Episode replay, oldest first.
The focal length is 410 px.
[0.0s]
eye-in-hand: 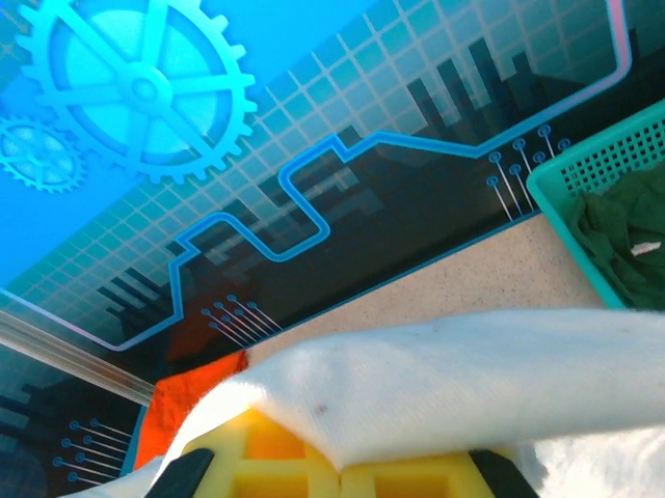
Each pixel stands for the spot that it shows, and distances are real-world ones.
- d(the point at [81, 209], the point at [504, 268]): 68 cm.
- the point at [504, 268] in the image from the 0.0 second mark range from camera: 63 cm.
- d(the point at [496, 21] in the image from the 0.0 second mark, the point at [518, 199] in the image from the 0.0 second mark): 28 cm.
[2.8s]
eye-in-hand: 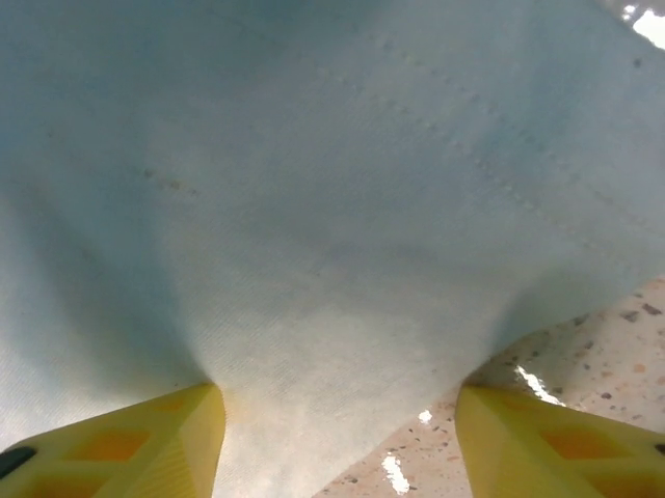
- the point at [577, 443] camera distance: 7 cm.
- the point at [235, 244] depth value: 7 cm.
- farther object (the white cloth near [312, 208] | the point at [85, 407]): The point at [85, 407].
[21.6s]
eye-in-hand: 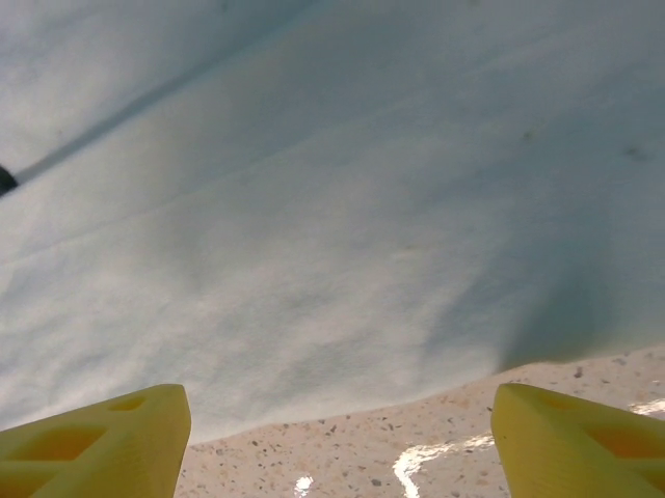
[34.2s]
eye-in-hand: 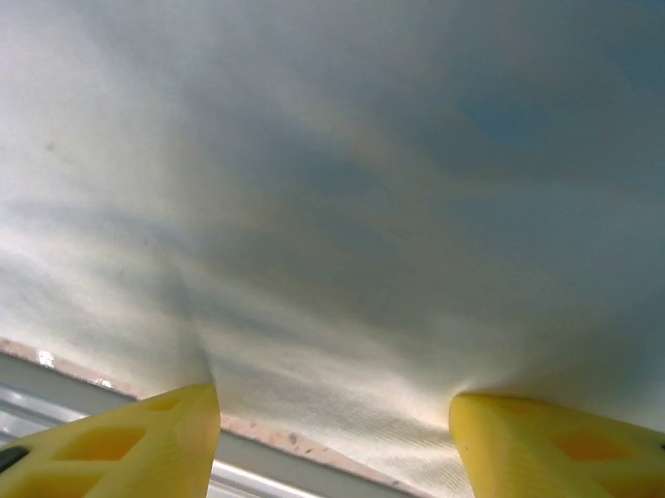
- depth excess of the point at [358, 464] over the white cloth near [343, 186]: 5 cm.
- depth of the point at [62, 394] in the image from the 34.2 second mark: 13 cm.
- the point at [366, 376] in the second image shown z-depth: 8 cm.
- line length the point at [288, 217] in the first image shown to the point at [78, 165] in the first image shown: 32 cm.
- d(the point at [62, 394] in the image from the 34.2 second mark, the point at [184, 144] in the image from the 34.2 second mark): 11 cm.
